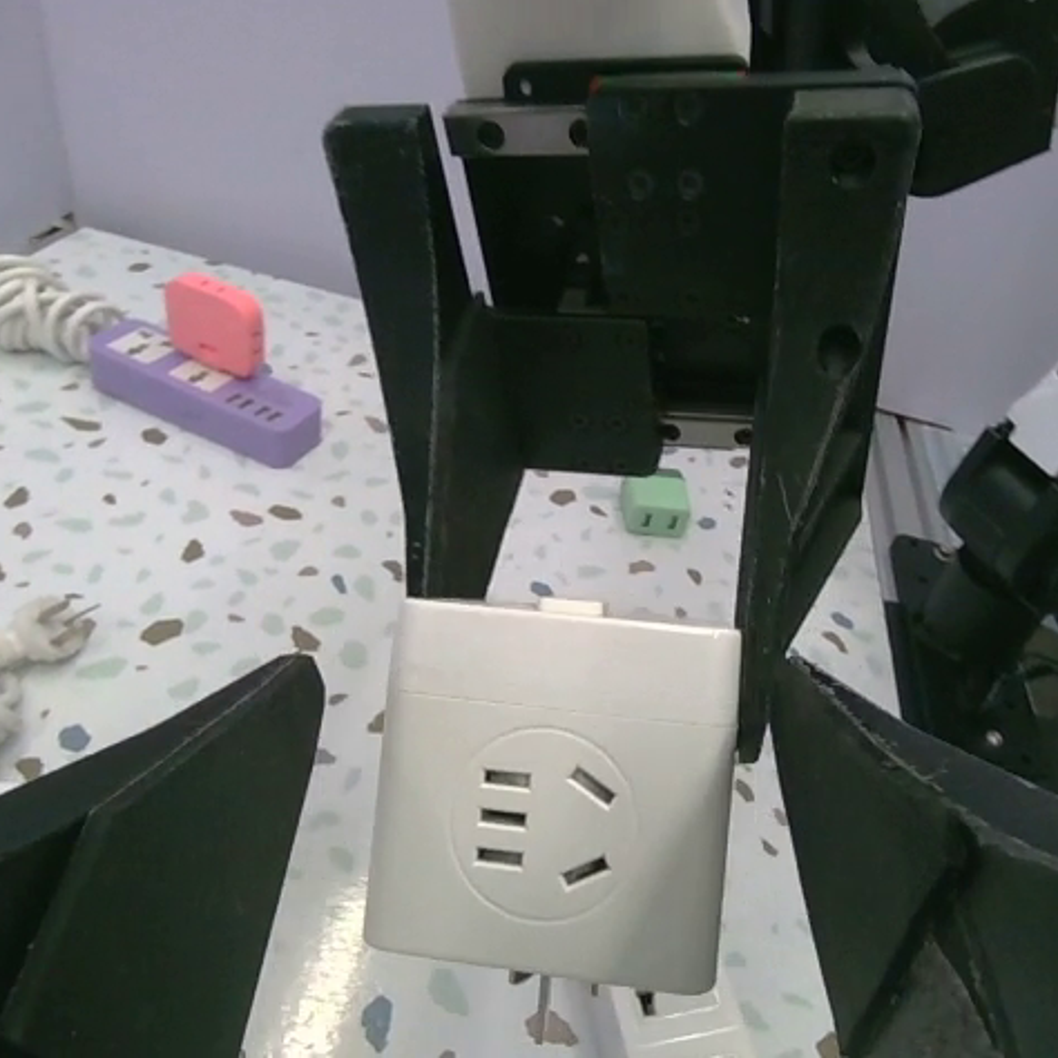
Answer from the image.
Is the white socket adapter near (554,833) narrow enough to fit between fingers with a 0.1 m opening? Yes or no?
Yes

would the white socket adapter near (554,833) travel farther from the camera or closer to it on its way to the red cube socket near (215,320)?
farther

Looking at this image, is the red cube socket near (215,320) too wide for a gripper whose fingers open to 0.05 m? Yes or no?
Yes

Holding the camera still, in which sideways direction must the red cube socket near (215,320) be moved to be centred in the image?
right

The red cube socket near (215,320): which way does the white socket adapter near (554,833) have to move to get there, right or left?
left

